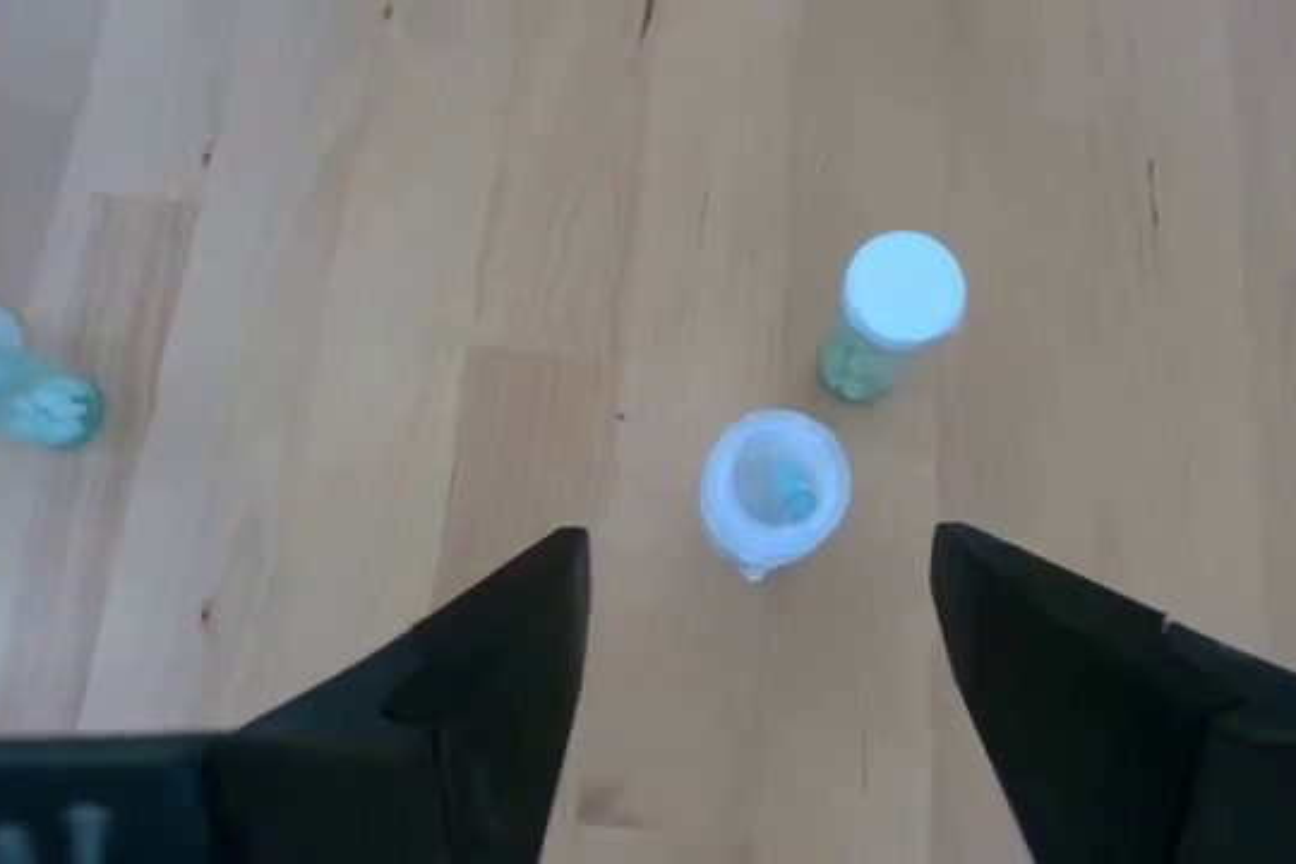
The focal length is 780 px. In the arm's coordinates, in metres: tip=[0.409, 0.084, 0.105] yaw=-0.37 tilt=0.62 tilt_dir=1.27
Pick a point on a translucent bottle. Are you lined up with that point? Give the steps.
Translucent bottle: pixel (906, 284)
Going straight down, the gripper lands at: (759, 596)
Error right in the image ≈ 0.031 m
Error up in the image ≈ 0.064 m
Image right, in the arm's axes = (cos(yaw), sin(yaw)) = (cos(-0.37), sin(-0.37)) = (0.932, -0.362)
Image up, in the arm's axes = (-sin(yaw), cos(yaw)) = (0.362, 0.932)
Move = error right · image right + error up · image up = 0.031 · (0.932, -0.362) + 0.064 · (0.362, 0.932) = (0.052, 0.048) m
New position = tip + move = (0.409, 0.084) + (0.052, 0.048) = (0.461, 0.132) m
Distance to move = √(0.052² + 0.048²) = 0.071 m
Lined up (within 0.02 m)? 0.071 ≥ 0.02, so no
